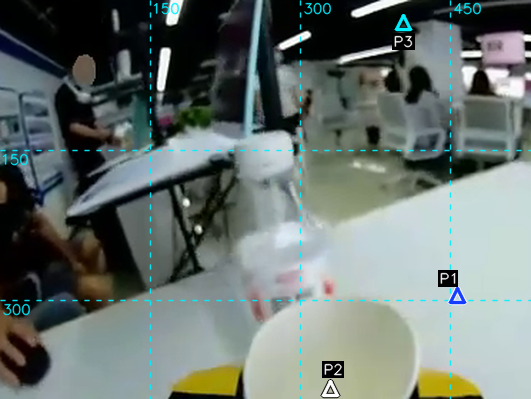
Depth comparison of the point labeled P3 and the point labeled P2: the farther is the point labeled P3.
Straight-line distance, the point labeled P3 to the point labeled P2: 5.47 m.
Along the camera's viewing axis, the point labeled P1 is 0.24 m out.
